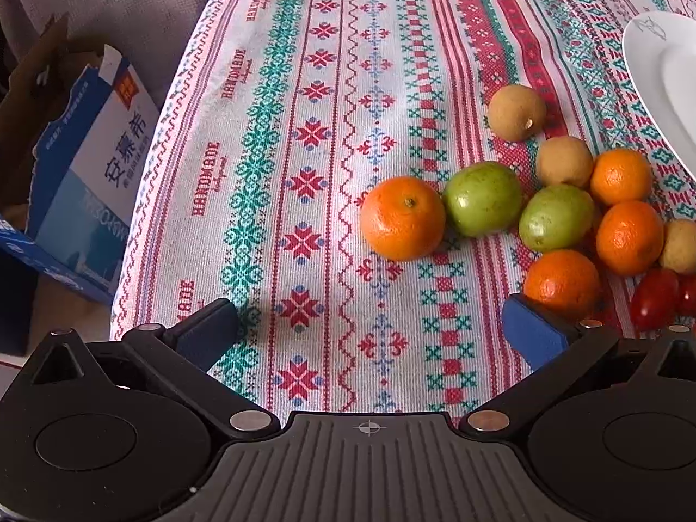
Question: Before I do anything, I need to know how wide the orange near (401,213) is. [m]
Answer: Approx. 0.032 meters.

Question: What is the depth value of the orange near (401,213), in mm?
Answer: Approx. 149 millimeters.

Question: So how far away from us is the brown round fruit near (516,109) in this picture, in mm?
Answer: Approx. 179 millimeters.

